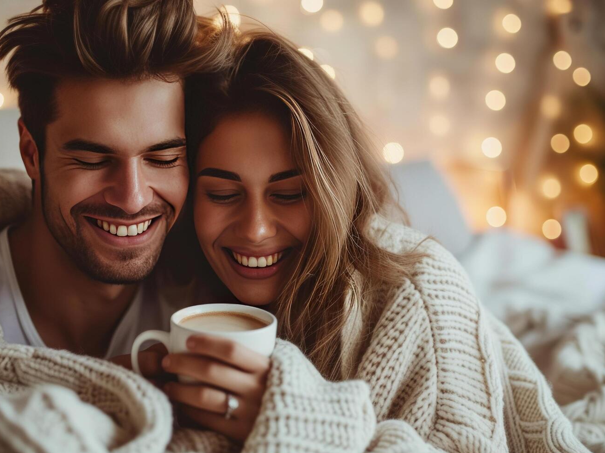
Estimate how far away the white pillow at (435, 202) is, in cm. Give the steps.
Opposite edges: (409, 162), (455, 255)
Physical size ≈ 37.5 cm
Size in the image = √((455 − 409)² + (255 − 162)²) = 104 px
Focal length ≈ 570 px
Distance = focal length × physical size / size in the image = 570 × 37.5 / 104 = 205.5 cm
